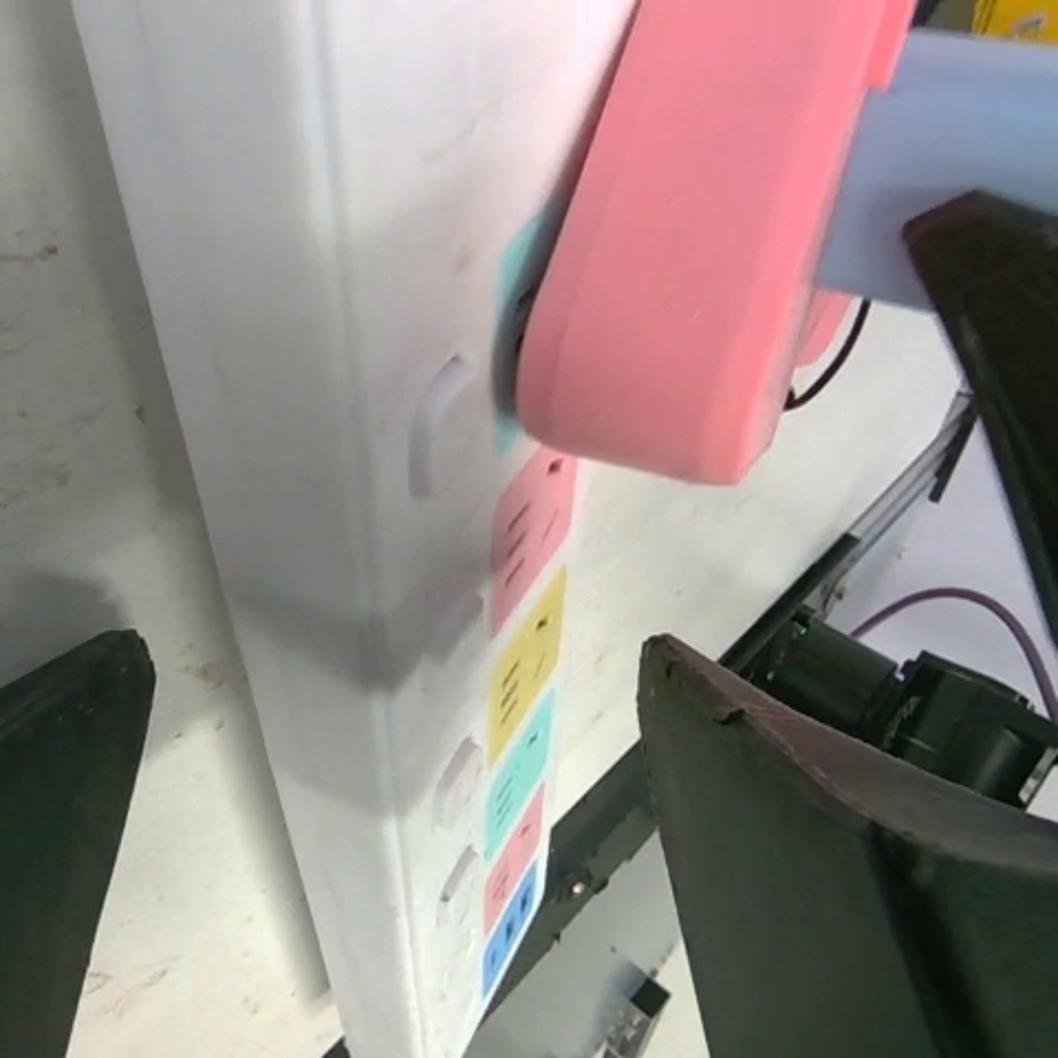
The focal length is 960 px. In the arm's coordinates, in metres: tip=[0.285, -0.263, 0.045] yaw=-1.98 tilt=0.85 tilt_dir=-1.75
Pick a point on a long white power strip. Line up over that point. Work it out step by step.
Long white power strip: at (347, 137)
Going straight down, the gripper lands at: (389, 649)
Offset right in the image ≈ -0.011 m
Offset up in the image ≈ 0.081 m
Image right, in the arm's axes = (cos(yaw), sin(yaw)) = (cos(-1.98), sin(-1.98)) = (-0.398, -0.917)
Image up, in the arm's axes = (-sin(yaw), cos(yaw)) = (0.917, -0.398)
Move = offset right × image right + offset up × image up = -0.011 × (-0.398, -0.917) + 0.081 × (0.917, -0.398) = (0.079, -0.022) m
Goal = tip + move = (0.285, -0.263) + (0.079, -0.022) = (0.364, -0.285) m
Distance to move = √(0.079² + (-0.022)²) = 0.082 m
Already lined up (within 0.02 m)? 0.082 ≥ 0.02, so no
